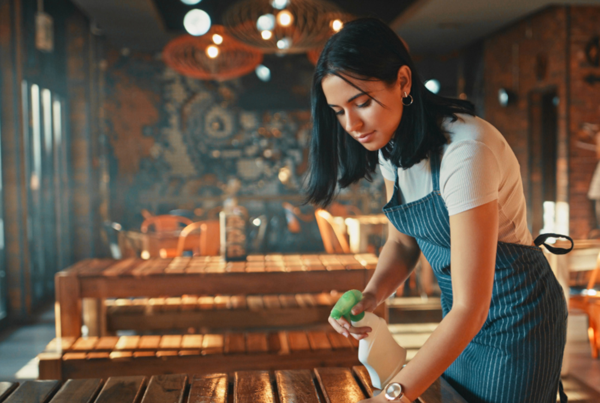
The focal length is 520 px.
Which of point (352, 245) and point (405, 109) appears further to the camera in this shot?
point (352, 245)

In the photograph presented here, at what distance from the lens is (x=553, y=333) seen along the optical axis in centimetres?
113

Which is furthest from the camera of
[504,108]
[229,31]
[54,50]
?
[504,108]

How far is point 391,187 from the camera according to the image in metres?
1.33

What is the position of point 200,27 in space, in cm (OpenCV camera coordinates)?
(-117, -204, 611)

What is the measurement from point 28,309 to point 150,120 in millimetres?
4540

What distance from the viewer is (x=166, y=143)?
8.54 m

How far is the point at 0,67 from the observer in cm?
441

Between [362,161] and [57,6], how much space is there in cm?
610

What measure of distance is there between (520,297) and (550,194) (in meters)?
6.82

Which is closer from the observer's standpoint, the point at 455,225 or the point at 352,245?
the point at 455,225

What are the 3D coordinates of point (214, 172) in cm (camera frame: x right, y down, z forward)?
(-142, -48, 860)

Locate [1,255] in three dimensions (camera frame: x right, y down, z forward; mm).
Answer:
(-2547, 459, 4445)

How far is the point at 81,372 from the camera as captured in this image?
2311 mm

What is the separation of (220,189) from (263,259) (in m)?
5.57

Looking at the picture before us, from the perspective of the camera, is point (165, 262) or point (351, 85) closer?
point (351, 85)

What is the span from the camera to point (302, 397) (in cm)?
122

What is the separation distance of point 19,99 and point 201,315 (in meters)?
2.79

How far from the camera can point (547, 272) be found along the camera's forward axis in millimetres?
1171

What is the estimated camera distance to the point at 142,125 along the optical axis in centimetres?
847

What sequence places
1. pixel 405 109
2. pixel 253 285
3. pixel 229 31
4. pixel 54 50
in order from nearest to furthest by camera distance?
1. pixel 405 109
2. pixel 253 285
3. pixel 229 31
4. pixel 54 50

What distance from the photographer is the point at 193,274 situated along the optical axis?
2.67 m

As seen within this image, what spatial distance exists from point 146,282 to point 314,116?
69.6 inches
